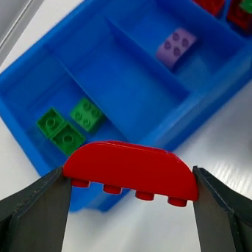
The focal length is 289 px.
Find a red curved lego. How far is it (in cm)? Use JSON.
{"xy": [131, 167], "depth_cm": 13.1}
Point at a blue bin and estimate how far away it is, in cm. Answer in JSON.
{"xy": [119, 72], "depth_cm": 40.1}
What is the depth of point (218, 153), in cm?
34.0
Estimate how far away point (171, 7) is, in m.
0.39
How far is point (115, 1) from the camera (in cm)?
37.0
